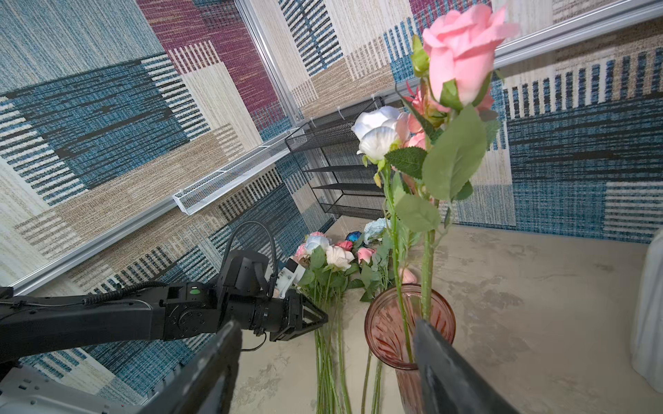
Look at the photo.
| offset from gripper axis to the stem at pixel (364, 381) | right 6.8 centimetres and down 38.5 centimetres |
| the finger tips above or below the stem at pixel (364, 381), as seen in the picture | above |
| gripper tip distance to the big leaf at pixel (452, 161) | 17.0 centimetres |
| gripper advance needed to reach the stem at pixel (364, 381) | 19.1 centimetres |
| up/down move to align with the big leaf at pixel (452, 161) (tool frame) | up 3.0 centimetres |
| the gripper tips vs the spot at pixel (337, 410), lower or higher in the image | higher |
